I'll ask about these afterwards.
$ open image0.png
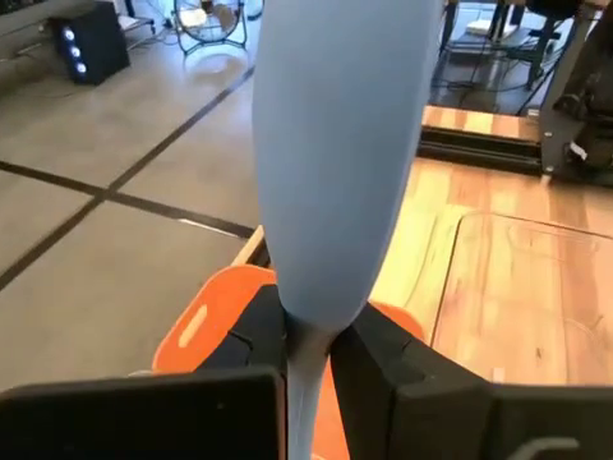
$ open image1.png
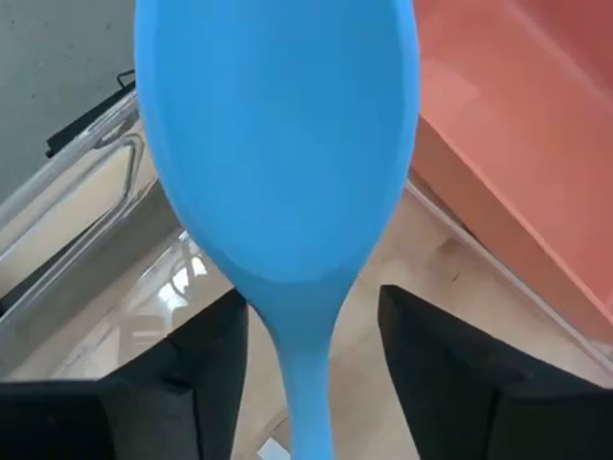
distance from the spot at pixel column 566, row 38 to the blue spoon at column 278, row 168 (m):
0.23
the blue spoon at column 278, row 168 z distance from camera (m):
0.08
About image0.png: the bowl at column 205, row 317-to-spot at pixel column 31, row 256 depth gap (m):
1.41
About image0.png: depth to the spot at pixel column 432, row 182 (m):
0.64
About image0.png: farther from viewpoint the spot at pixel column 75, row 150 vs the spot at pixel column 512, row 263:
spot at pixel column 75, row 150
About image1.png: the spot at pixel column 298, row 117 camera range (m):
0.08
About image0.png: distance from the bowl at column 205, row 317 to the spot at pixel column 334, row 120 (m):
0.35
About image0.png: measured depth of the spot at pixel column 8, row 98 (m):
3.09
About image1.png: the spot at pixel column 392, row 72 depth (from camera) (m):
0.08
